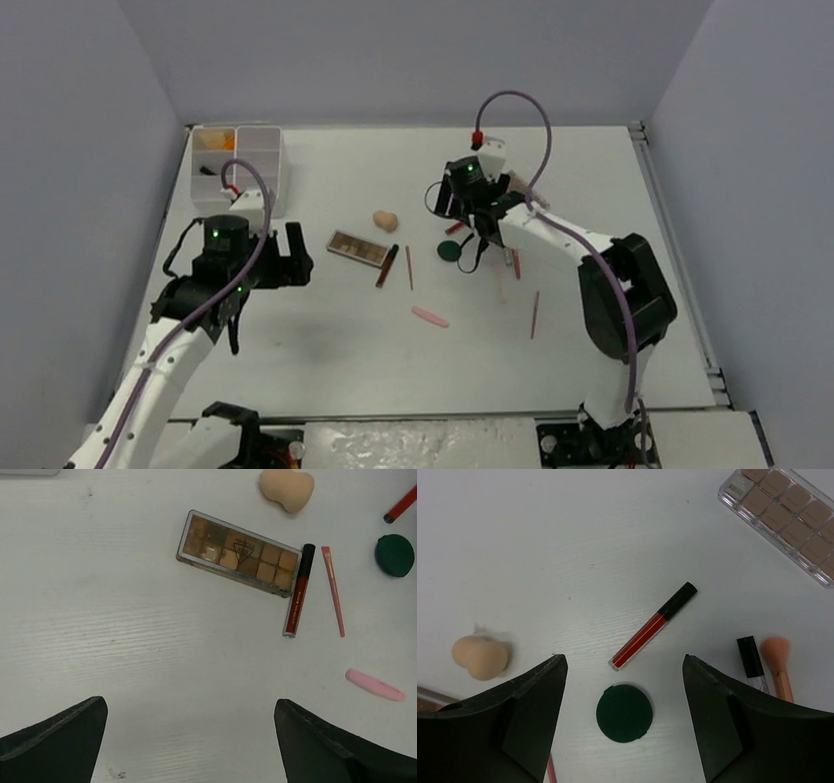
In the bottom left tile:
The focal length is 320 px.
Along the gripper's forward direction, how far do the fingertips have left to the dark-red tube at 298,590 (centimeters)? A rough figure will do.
20 centimeters from the fingertips.

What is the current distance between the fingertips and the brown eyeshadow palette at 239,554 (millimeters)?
Close to 227 millimeters.

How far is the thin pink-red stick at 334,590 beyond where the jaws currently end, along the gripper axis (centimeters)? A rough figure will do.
About 21 centimeters.

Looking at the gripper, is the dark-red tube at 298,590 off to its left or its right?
Right!

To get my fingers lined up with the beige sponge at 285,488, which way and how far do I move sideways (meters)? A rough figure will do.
From here, 0.09 meters to the right.

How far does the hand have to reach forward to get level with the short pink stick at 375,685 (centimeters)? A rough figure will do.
I'd say 13 centimeters.

